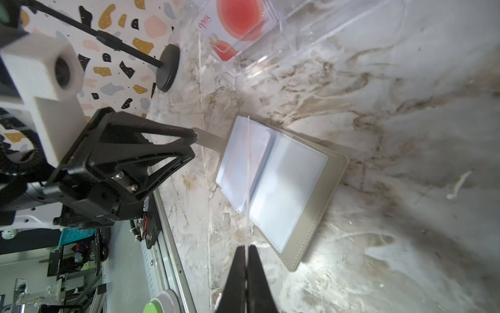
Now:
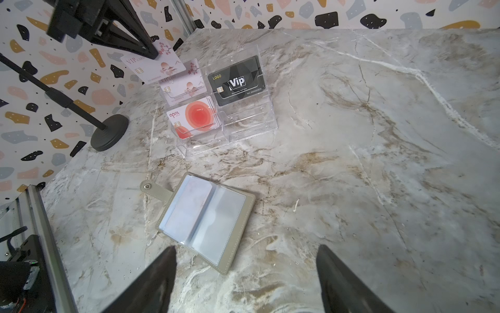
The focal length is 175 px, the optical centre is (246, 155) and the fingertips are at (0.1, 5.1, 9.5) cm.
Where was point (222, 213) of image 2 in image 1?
[287, 178]
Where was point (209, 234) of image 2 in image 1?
[269, 205]
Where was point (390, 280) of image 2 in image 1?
out of view
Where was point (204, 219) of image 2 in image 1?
[262, 182]
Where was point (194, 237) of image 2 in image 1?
[251, 203]
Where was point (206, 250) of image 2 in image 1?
[267, 227]
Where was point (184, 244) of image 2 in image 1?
[242, 211]
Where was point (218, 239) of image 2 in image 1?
[281, 216]
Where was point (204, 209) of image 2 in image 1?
[261, 168]
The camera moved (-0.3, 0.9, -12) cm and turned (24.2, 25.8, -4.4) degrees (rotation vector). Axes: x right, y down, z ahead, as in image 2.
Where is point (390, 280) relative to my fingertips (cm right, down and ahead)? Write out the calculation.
Match in image 1: out of view, so can't triangulate
Depth ~ 18.1 cm
Right of the camera ~ 14.9 cm
Down from the camera ~ 12.0 cm
From the fingertips = (right, down, depth) - fingertips = (14.9, 12.0, 18.1) - (0.1, 5.1, 9.5) = (14.8, 6.9, 8.6) cm
Is that point where the fingertips would close? no
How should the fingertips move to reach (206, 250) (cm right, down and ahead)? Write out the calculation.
Match in image 1: (267, 227)
Lens distortion: small
With the camera's turn undone = (267, 227) rotated by (-24.2, -25.8, 4.4) degrees = (165, 350)
Shift in y = 350 - 250 = 100 px
Pixels from centre = 350 - 155 = 195 px
Depth = (focal length * move down - pixels from centre * move ahead) / shift = (175 * 0.9 - 195 * (-12)) / 100 = (157.5 - (-2340)) / 100 = 2497.5 / 100 = 25.0 cm
Right of the camera ~ -5.7 cm
Down from the camera ~ 12.7 cm
From the fingertips = (right, down, depth) - fingertips = (-5.7, 12.7, 25.0) - (0.1, 5.1, 9.5) = (-5.8, 7.6, 15.5) cm
Is that point where the fingertips would close? no
